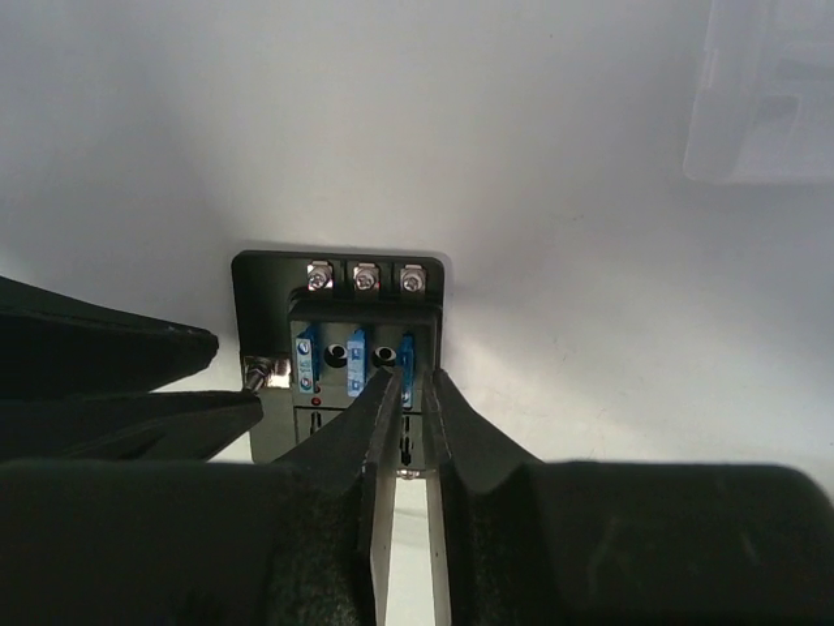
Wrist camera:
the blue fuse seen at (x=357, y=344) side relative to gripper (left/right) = left
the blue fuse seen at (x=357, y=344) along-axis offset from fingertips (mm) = 15
